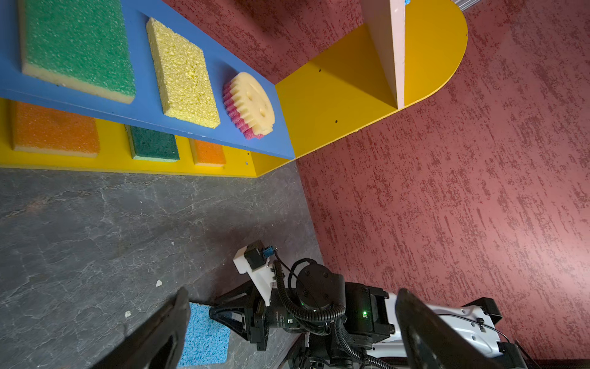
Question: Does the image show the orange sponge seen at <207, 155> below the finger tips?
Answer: no

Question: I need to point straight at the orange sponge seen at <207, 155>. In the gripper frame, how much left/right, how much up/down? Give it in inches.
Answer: left by 6.9 inches, down by 2.4 inches

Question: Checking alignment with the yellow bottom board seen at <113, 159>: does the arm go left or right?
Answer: left

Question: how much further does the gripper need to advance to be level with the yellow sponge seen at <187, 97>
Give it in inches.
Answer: 8.9 inches

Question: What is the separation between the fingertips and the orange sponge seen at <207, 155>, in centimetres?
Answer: 40.2 centimetres

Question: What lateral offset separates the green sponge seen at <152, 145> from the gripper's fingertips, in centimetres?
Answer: left by 22.9 centimetres

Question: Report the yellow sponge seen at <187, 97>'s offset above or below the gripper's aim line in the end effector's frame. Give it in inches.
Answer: up by 2.3 inches

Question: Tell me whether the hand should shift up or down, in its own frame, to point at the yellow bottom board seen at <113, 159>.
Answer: down

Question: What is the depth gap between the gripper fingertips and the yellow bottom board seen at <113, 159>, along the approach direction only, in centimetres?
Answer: 23.1 centimetres

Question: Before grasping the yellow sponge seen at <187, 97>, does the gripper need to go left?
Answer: yes

